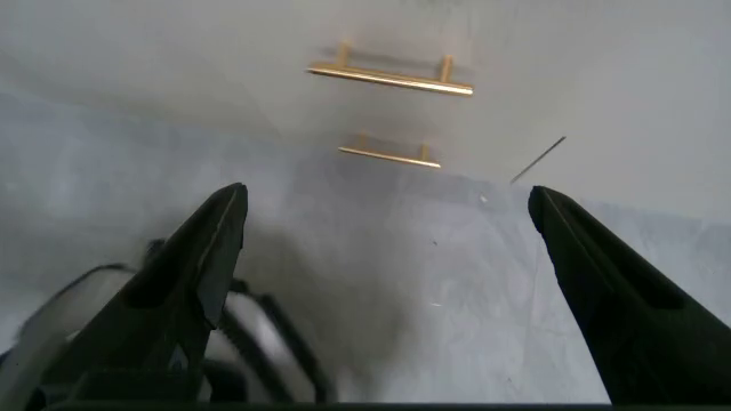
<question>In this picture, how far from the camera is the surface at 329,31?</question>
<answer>306 mm</answer>
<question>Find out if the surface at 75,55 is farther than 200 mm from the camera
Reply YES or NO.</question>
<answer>YES</answer>
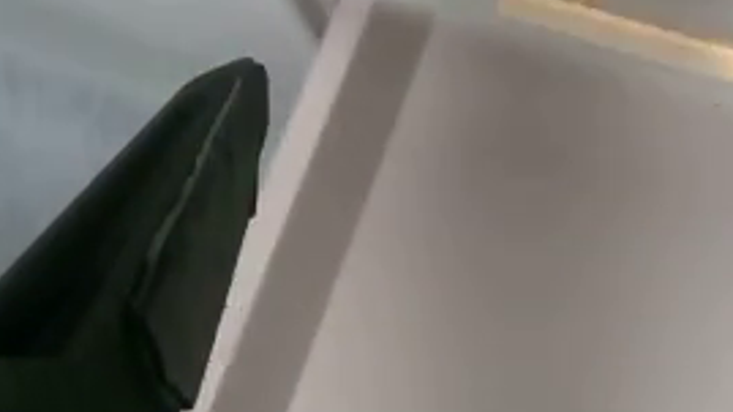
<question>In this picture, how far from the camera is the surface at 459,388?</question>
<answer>560 mm</answer>
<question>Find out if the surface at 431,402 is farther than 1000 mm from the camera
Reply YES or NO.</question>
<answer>NO</answer>
